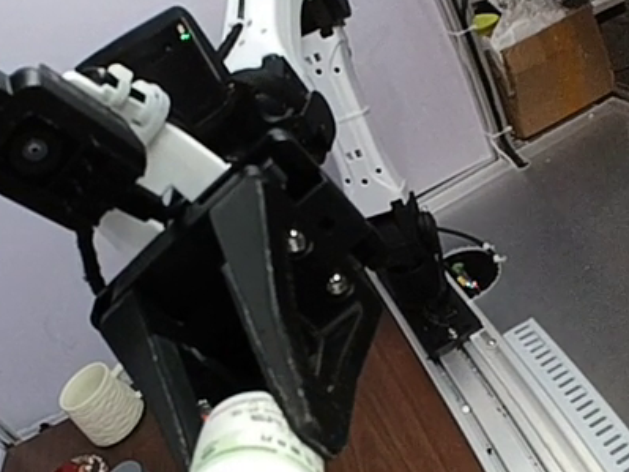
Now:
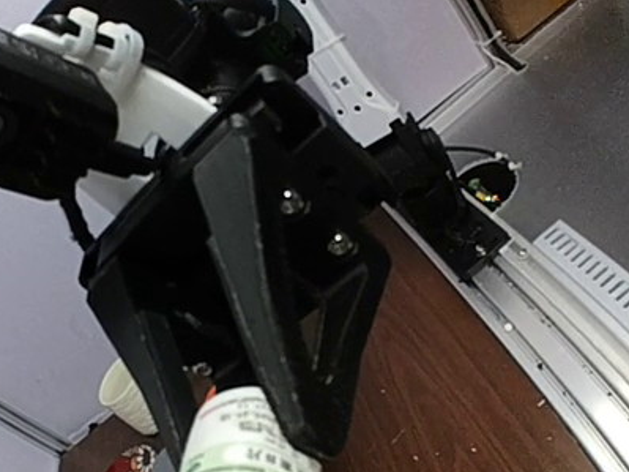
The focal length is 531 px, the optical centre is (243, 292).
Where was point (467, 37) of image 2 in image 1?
[478, 126]
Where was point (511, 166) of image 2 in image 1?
[496, 258]
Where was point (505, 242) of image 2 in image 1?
[477, 329]
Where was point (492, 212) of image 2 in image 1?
[470, 299]
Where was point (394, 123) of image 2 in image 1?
[396, 203]
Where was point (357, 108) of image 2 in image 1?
[364, 181]
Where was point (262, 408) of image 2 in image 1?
moved
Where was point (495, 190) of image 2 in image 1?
[476, 277]
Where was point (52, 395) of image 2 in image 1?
[11, 388]
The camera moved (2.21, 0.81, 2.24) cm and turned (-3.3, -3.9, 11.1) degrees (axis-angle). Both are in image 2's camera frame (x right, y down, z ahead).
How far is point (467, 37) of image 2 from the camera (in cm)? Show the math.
Same point in image 1: (478, 126)
Lens distortion: too large to triangulate
Depth by eye ≈ 67.3 cm
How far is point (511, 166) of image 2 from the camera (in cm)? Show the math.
Same point in image 1: (496, 258)
Lens distortion: too large to triangulate
Depth by eye ≈ 54.9 cm
